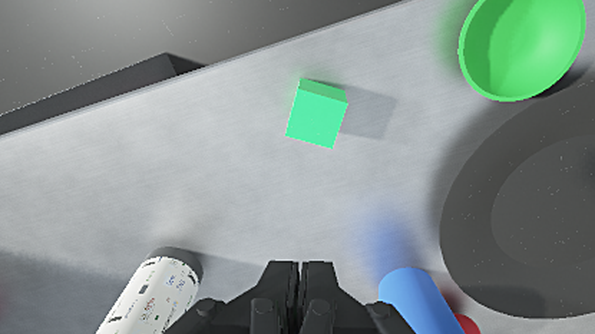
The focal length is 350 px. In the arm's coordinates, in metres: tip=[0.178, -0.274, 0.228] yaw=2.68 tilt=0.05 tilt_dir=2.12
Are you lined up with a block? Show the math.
Block: pixel (316, 113)
Spot straight below the gripper: (311, 127)
Gap right in the image ~ 0.004 m
Gap up in the image ~ 0.011 m
Image right, in the arm's axes = (cos(yaw), sin(yaw)) = (cos(2.68), sin(2.68)) = (-0.895, 0.445)
Image up, in the arm's axes = (-sin(yaw), cos(yaw)) = (-0.445, -0.895)
Move = gap right * image right + gap up * image up = 0.004 * (-0.895, 0.445) + 0.011 * (-0.445, -0.895) = (-0.008, -0.008) m
Target = tip + move = (0.178, -0.274) + (-0.008, -0.008) = (0.170, -0.282) m
Distance to move = sqrt((-0.008)**2 + (-0.008)**2) = 0.011 m
Lined up (within 0.02 m)? 0.011 < 0.02, so yes
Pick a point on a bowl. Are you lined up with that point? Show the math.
Bowl: pixel (522, 36)
Spot straight below the gripper: (311, 127)
Gap right in the image ~ 0.153 m
Gap up in the image ~ 0.057 m
Image right, in the arm's axes = (cos(yaw), sin(yaw)) = (cos(2.68), sin(2.68)) = (-0.895, 0.445)
Image up, in the arm's axes = (-sin(yaw), cos(yaw)) = (-0.445, -0.895)
Move = gap right * image right + gap up * image up = 0.153 * (-0.895, 0.445) + 0.057 * (-0.445, -0.895) = (-0.162, 0.017) m
Target = tip + move = (0.178, -0.274) + (-0.162, 0.017) = (0.016, -0.257) m
Distance to move = sqrt((-0.162)**2 + 0.017**2) = 0.163 m
Lined up (within 0.02 m)? 0.163 >= 0.02, so no
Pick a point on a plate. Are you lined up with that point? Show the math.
Plate: pixel (574, 201)
Spot straight below the gripper: (311, 127)
Gap right in the image ~ 0.230 m
Gap up in the image ~ -0.083 m
Image right, in the arm's axes = (cos(yaw), sin(yaw)) = (cos(2.68), sin(2.68)) = (-0.895, 0.445)
Image up, in the arm's axes = (-sin(yaw), cos(yaw)) = (-0.445, -0.895)
Move = gap right * image right + gap up * image up = 0.230 * (-0.895, 0.445) + (-0.083) * (-0.445, -0.895) = (-0.169, 0.177) m
Target = tip + move = (0.178, -0.274) + (-0.169, 0.177) = (0.009, -0.097) m
Distance to move = sqrt((-0.169)**2 + 0.177**2) = 0.245 m
Lined up (within 0.02 m)? 0.245 >= 0.02, so no
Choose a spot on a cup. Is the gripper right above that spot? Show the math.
Cup: pixel (433, 324)
Spot straight below the gripper: (311, 127)
Gap right in the image ~ 0.094 m
Gap up in the image ~ -0.151 m
Image right, in the arm's axes = (cos(yaw), sin(yaw)) = (cos(2.68), sin(2.68)) = (-0.895, 0.445)
Image up, in the arm's axes = (-sin(yaw), cos(yaw)) = (-0.445, -0.895)
Move = gap right * image right + gap up * image up = 0.094 * (-0.895, 0.445) + (-0.151) * (-0.445, -0.895) = (-0.017, 0.177) m
Target = tip + move = (0.178, -0.274) + (-0.017, 0.177) = (0.161, -0.097) m
Distance to move = sqrt((-0.017)**2 + 0.177**2) = 0.178 m
Lined up (within 0.02 m)? 0.178 >= 0.02, so no
